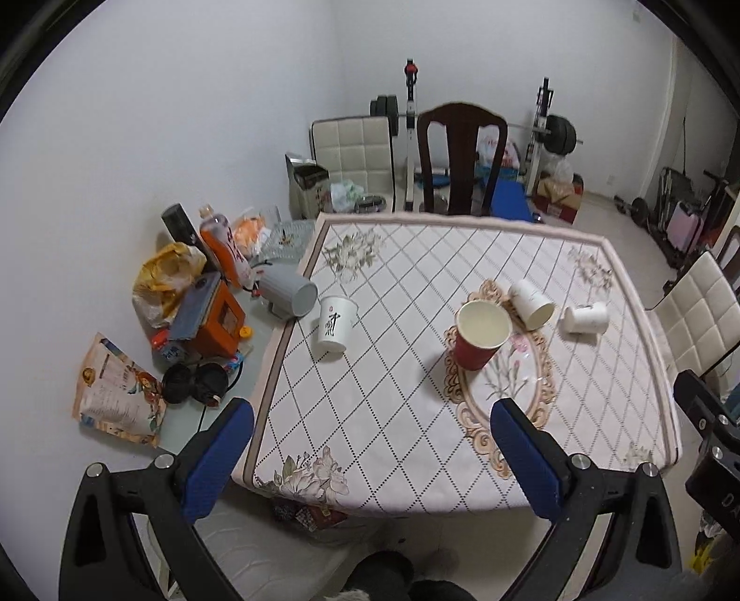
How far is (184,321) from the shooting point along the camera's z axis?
1.430 ft

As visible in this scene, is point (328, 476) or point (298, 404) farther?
point (298, 404)

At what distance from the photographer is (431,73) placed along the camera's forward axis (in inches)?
61.88

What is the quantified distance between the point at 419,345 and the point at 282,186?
898 mm

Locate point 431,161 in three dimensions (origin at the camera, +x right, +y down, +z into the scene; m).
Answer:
(0.511, -1.174, 2.192)

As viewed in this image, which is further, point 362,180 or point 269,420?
point 362,180

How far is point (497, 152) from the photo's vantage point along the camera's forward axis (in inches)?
43.34

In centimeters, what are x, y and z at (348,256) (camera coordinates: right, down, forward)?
(-5.1, -10.3, 67.3)

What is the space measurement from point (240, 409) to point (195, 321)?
16.46 inches

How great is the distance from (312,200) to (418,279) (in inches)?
28.26

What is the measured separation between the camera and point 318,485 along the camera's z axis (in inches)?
14.31

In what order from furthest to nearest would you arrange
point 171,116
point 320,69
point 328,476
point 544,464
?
1. point 320,69
2. point 171,116
3. point 328,476
4. point 544,464

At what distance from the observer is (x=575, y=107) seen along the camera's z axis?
58.14 inches

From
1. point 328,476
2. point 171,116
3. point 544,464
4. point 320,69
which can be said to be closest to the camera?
point 544,464

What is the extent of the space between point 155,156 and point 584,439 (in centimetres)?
99.0

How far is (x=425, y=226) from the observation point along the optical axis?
28.40 inches

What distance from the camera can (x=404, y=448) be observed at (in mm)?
393

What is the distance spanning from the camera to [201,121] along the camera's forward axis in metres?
0.539

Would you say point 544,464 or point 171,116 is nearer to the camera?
point 544,464

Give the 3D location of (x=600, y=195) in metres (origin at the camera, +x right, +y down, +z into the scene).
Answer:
(2.240, -1.067, 2.008)

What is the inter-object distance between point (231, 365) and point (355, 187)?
106.4 centimetres

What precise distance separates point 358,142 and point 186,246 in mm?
1049

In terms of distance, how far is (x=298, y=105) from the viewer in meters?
1.055
